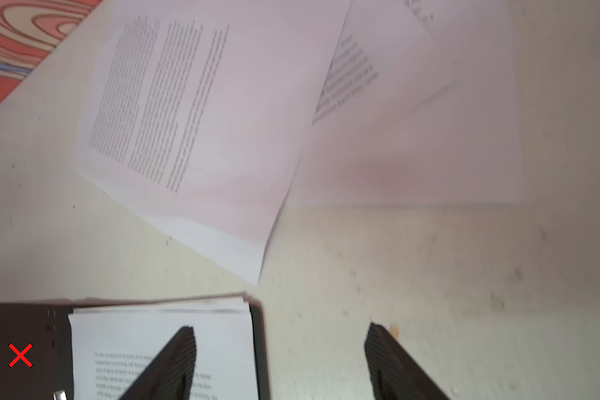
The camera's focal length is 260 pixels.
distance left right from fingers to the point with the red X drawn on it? Left: 318 mm
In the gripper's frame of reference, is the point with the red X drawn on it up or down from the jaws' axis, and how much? Down: 228 mm
